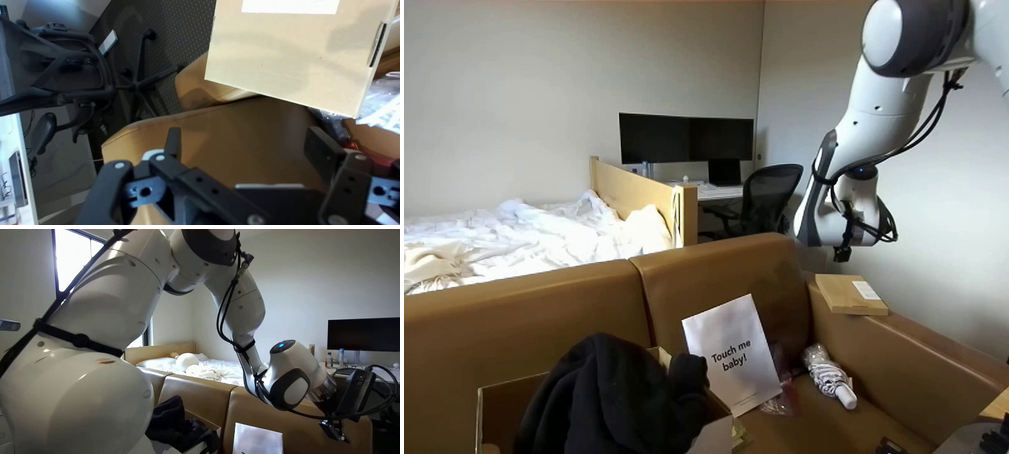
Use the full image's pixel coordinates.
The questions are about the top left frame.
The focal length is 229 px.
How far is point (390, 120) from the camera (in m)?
0.40
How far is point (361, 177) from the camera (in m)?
0.09
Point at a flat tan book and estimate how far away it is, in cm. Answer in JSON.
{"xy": [290, 59], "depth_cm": 30.0}
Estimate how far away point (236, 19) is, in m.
0.34
